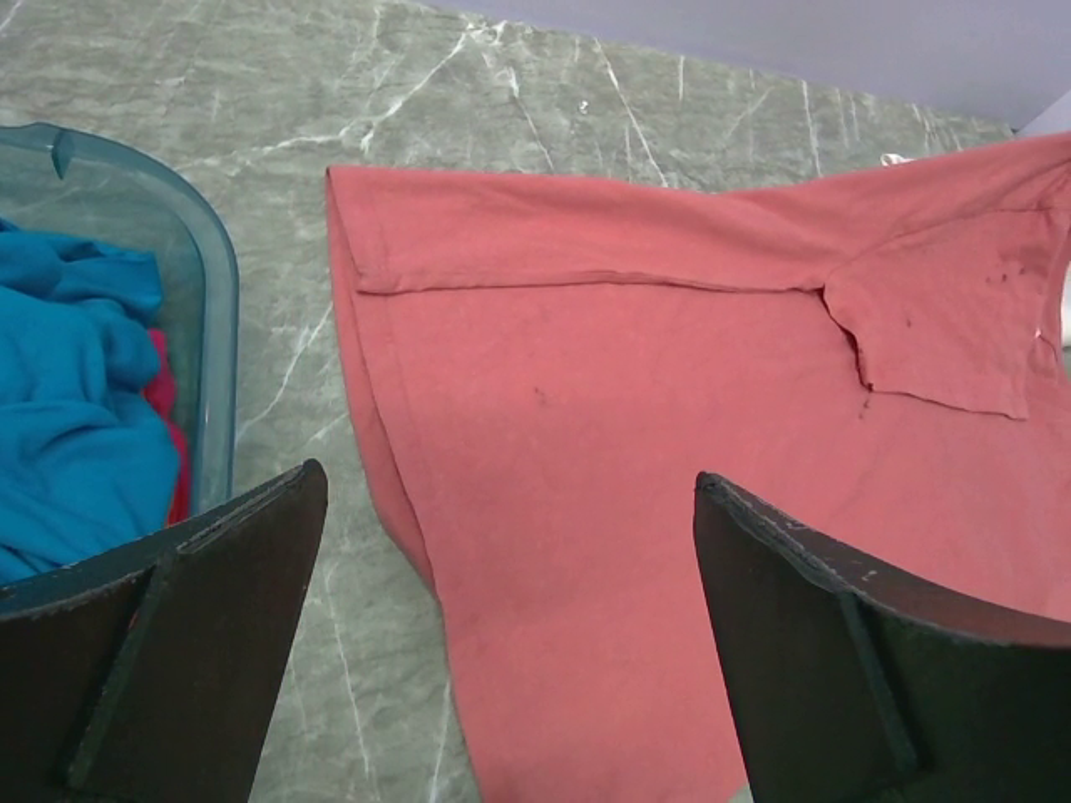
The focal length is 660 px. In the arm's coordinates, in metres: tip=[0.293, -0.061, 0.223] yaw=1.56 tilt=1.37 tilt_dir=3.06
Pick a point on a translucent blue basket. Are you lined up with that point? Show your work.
Translucent blue basket: pixel (69, 183)
Spot straight below the gripper: (381, 623)
Error right in the picture ≈ -0.172 m
Error up in the picture ≈ 0.170 m
Picture right, in the arm's axes = (cos(yaw), sin(yaw)) = (cos(1.56), sin(1.56)) = (0.011, 1.000)
Picture up, in the arm's axes = (-sin(yaw), cos(yaw)) = (-1.000, 0.011)
Move = error right × picture right + error up × picture up = -0.172 × (0.011, 1.000) + 0.170 × (-1.000, 0.011) = (-0.172, -0.170) m
Goal = tip + move = (0.293, -0.061) + (-0.172, -0.170) = (0.121, -0.231) m
Distance to move = √((-0.172)² + (-0.170)²) = 0.242 m
Lined up (within 0.02 m)? 0.242 ≥ 0.02, so no
